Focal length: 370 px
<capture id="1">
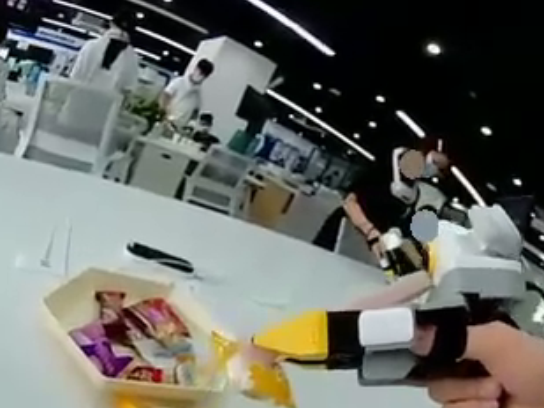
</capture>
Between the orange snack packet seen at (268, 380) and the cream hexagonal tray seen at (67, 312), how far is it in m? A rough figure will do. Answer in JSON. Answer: {"estimate_m": 0.25}
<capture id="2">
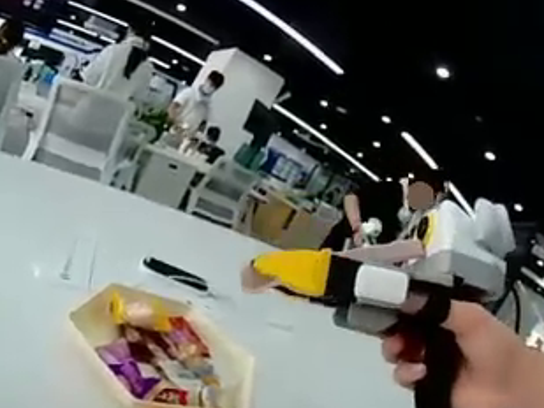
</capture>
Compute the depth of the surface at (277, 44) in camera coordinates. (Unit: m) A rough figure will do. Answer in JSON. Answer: {"estimate_m": 5.23}
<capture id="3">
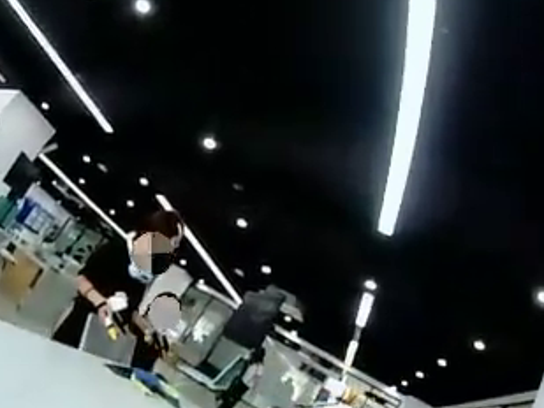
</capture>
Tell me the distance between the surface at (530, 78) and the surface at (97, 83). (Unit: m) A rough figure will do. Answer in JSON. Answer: {"estimate_m": 4.00}
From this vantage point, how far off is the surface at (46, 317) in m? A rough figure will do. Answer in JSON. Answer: {"estimate_m": 3.89}
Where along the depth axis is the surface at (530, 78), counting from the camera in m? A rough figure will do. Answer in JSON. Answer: {"estimate_m": 1.60}
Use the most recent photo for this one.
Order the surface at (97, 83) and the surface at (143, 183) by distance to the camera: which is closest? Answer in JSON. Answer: {"estimate": "surface at (97, 83)"}
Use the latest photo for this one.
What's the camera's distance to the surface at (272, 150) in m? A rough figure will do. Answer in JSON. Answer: {"estimate_m": 3.48}
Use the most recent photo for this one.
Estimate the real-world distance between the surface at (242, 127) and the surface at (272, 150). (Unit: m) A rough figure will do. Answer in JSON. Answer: {"estimate_m": 0.35}
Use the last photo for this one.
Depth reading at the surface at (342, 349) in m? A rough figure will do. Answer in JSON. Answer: {"estimate_m": 5.42}
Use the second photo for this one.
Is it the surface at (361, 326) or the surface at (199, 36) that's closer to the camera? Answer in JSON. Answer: {"estimate": "surface at (361, 326)"}
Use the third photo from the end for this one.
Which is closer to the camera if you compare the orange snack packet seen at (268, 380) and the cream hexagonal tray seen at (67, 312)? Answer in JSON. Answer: {"estimate": "orange snack packet"}
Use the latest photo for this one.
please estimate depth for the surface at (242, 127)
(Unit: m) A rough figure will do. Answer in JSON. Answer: {"estimate_m": 3.43}
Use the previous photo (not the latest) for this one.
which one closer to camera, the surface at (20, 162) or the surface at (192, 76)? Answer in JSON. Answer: {"estimate": "surface at (20, 162)"}
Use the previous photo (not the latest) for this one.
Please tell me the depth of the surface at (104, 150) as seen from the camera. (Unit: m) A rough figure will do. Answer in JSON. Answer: {"estimate_m": 1.74}
